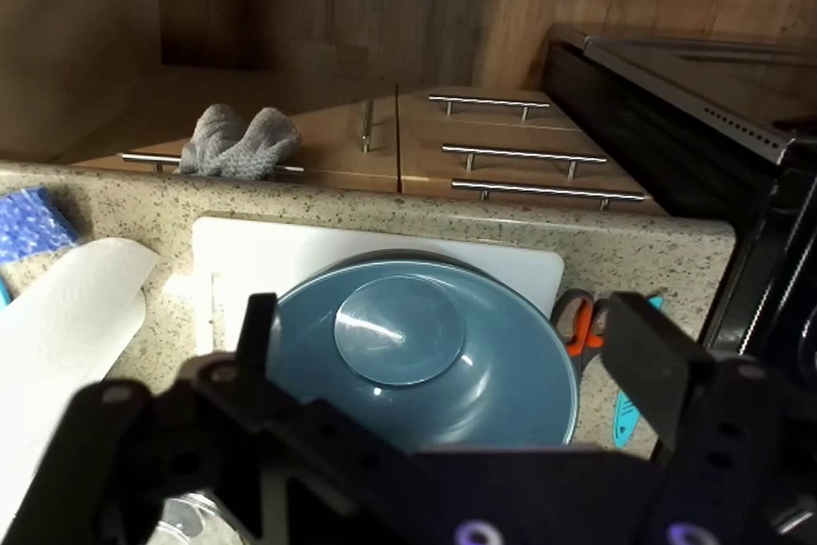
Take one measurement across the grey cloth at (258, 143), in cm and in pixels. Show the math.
Real size ≈ 11.7 cm
Edges: (191, 139), (297, 146)
Size in pixels = √((297 − 191)² + (146 − 139)²) = 106 px
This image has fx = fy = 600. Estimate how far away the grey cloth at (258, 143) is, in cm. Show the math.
Distance from the camera = focal length × real size / size in pixels = 600 × 11.7 / 106 = 66.2 cm
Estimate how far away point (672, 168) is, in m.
0.705
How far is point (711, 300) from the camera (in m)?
0.593
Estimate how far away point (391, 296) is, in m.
0.608
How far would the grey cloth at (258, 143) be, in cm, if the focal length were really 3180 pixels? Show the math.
Distance from the camera = focal length × real size / size in pixels = 3180 × 11.7 / 106 = 351.0 cm
